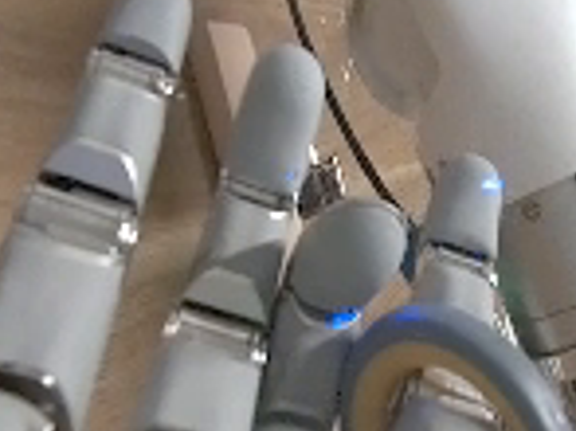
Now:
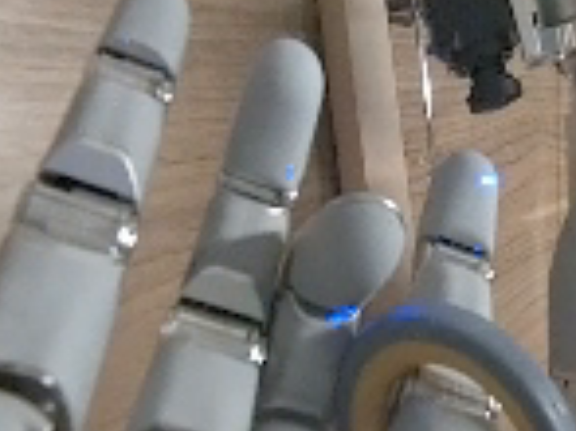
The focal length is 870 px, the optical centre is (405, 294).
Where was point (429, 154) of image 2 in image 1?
hidden
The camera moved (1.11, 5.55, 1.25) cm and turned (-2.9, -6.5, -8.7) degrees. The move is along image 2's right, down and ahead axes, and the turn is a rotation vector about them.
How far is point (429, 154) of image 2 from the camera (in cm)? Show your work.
In image 1: hidden, so can't triangulate
Estimated depth ≈ 40.2 cm
